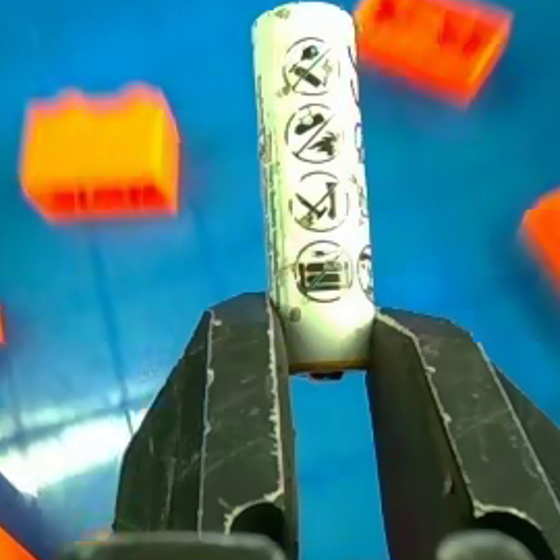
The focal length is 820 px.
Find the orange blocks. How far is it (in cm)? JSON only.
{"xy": [102, 150], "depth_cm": 17.9}
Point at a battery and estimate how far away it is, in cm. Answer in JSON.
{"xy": [314, 185], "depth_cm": 10.7}
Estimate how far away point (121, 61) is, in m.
0.208
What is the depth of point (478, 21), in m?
0.181
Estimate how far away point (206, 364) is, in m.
0.082
